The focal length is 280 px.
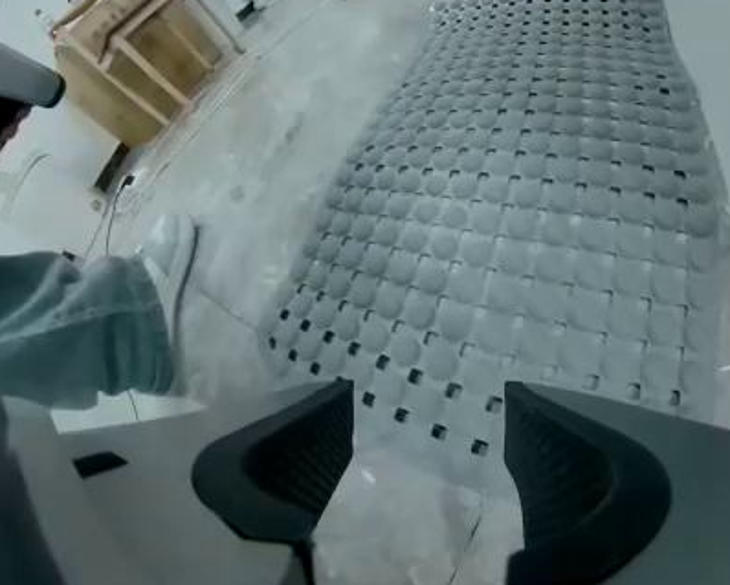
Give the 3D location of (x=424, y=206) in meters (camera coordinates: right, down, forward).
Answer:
(0.051, -0.075, 0.230)

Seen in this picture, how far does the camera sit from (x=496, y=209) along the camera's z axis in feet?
0.642

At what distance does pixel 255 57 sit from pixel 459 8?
0.769m

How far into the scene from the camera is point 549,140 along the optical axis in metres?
0.184

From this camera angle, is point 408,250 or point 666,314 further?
point 408,250

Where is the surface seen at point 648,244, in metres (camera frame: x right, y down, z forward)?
(0.194, -0.026, 0.129)

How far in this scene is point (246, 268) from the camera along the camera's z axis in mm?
335

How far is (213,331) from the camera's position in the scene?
33.4cm

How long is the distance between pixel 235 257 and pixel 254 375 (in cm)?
15.8

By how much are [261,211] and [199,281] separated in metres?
0.138

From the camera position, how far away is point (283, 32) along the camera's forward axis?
2.462ft

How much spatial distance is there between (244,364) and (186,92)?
1.547 metres

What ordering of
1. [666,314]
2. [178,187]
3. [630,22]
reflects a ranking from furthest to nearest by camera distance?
[178,187]
[630,22]
[666,314]

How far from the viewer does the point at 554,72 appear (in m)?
0.196

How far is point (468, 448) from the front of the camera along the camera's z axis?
164mm

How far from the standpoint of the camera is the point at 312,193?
0.319 m

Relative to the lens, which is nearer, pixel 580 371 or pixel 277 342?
pixel 580 371

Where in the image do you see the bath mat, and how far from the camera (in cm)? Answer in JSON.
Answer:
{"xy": [529, 178], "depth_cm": 18.7}
